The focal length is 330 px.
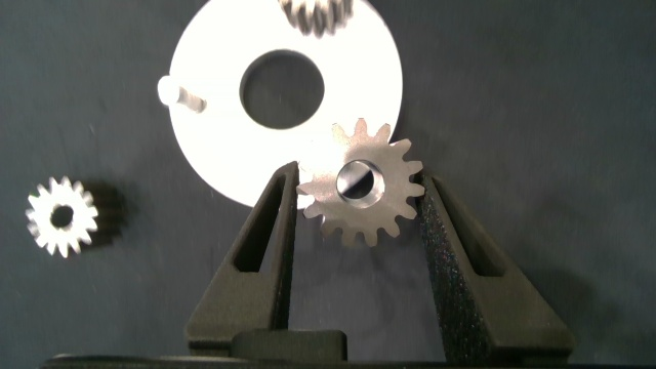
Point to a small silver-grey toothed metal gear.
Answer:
(361, 195)

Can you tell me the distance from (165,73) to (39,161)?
0.329 feet

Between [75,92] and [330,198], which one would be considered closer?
[330,198]

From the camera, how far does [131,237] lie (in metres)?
0.205

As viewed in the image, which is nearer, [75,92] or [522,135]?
[522,135]

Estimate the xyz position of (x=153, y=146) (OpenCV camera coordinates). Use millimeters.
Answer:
(-108, -24, 205)

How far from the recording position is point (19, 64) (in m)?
0.214

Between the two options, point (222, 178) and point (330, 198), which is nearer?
point (330, 198)

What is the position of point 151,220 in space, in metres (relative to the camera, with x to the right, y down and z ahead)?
(-0.109, 0.023, 0.204)

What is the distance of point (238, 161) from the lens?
0.194 meters

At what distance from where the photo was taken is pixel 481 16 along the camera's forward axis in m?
0.193

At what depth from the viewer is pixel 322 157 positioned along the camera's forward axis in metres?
0.108

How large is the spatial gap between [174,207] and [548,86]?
0.762 feet

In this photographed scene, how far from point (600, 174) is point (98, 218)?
283mm

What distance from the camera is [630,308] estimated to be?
183mm

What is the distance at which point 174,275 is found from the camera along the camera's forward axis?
20.2 centimetres

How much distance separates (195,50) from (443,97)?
0.148 m

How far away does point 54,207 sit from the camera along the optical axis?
0.184 meters
